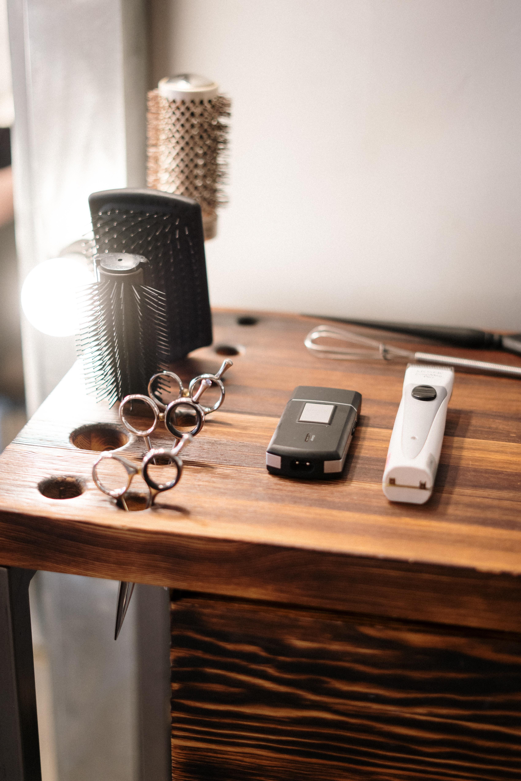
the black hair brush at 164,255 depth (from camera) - 956 mm
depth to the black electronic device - 873 mm
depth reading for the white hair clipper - 862 mm
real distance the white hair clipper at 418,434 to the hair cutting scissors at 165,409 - 201 mm
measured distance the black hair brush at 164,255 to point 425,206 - 304 mm
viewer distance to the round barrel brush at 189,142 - 996 mm
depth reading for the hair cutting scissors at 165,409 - 911 mm
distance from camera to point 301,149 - 1133 mm
